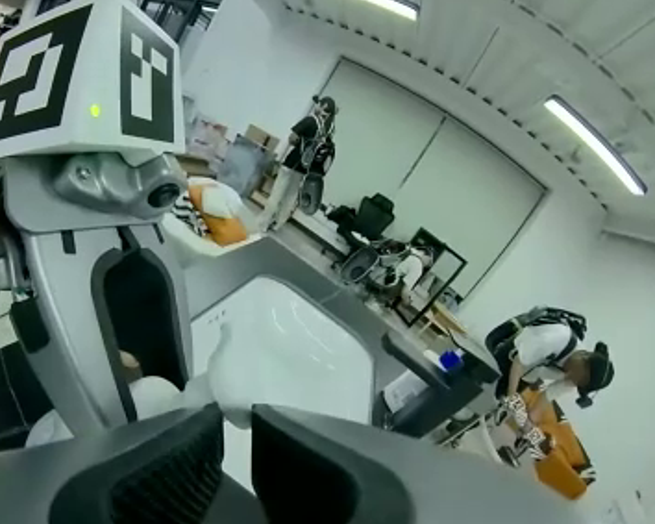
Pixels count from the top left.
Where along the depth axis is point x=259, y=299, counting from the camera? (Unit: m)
0.581 meters
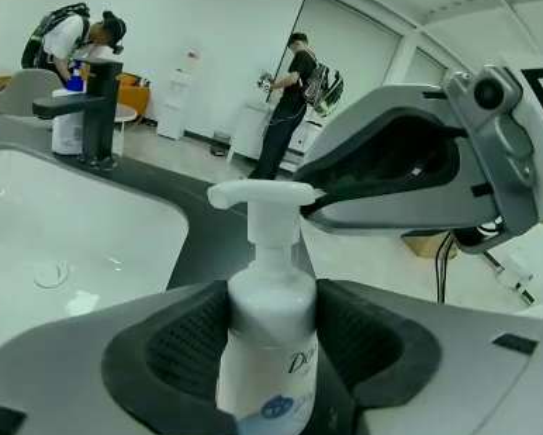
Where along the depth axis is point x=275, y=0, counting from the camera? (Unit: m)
1.931 meters
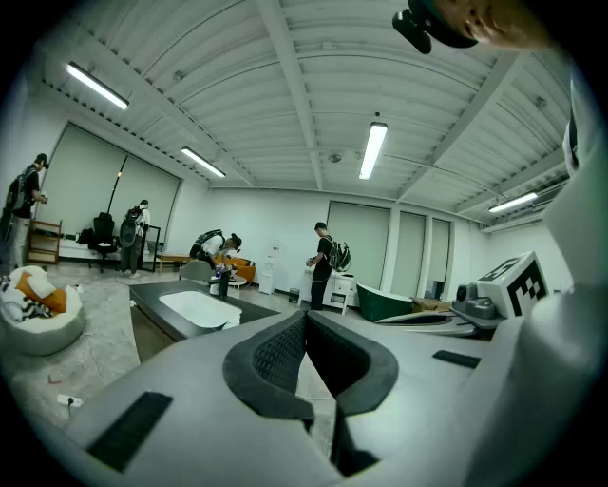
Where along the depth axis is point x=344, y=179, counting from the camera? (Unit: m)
3.278 meters
